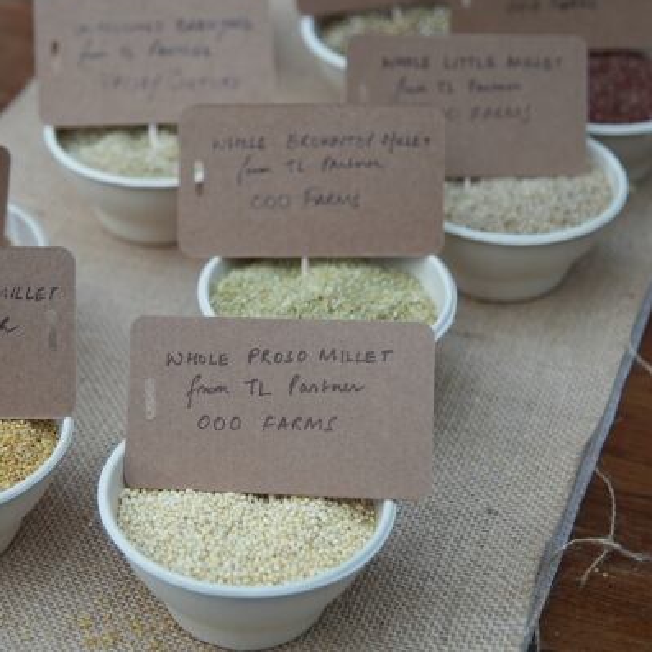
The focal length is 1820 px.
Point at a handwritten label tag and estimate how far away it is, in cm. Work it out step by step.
Location: (283, 406)
Edges: (132, 403), (431, 413)
Size in pixels = √((431 − 132)² + (413 − 403)²) = 299 px
Real size ≈ 10.4 cm
Depth = focal length × real size / size in pixels = 1820 × 10.4 / 299 = 63.3 cm
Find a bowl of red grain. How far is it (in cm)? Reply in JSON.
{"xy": [646, 101], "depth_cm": 84.5}
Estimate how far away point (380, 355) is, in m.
0.63
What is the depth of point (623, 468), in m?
0.70
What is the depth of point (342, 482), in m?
0.62
